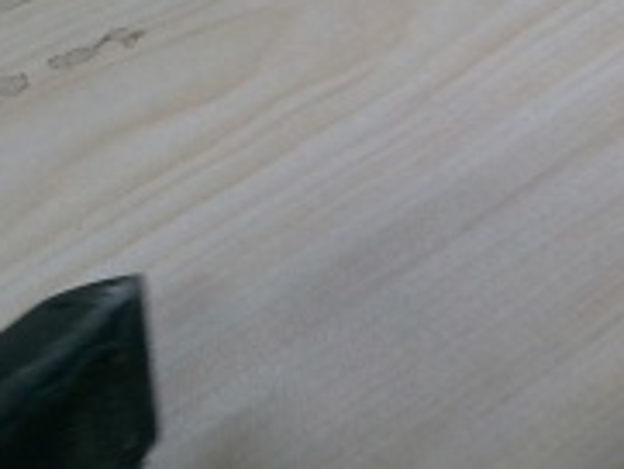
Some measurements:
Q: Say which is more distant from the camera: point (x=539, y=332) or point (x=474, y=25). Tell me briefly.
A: In this photo, of point (x=539, y=332) and point (x=474, y=25), the more distant one is point (x=474, y=25).
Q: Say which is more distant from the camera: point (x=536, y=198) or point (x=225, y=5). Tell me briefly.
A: In this photo, of point (x=536, y=198) and point (x=225, y=5), the more distant one is point (x=225, y=5).
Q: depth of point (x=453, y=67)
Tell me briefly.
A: In camera coordinates, point (x=453, y=67) has a depth of 14.8 centimeters.
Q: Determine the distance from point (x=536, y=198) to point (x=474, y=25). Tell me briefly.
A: The 3D distance between point (x=536, y=198) and point (x=474, y=25) comes to 4.3 centimeters.
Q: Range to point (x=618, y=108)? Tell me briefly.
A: Along the camera's viewing axis, point (x=618, y=108) is 13.9 centimeters out.
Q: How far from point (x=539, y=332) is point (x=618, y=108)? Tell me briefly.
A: Taking depth into account, point (x=618, y=108) and point (x=539, y=332) are 5.0 centimeters apart.
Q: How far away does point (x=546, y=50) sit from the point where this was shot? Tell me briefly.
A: Seen from the camera, point (x=546, y=50) lies at a depth of 14.8 centimeters.
